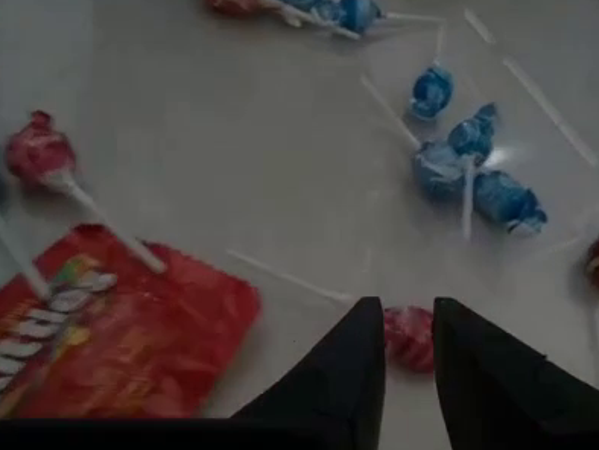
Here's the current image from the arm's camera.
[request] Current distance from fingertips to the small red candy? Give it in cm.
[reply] approx. 5.0 centimeters
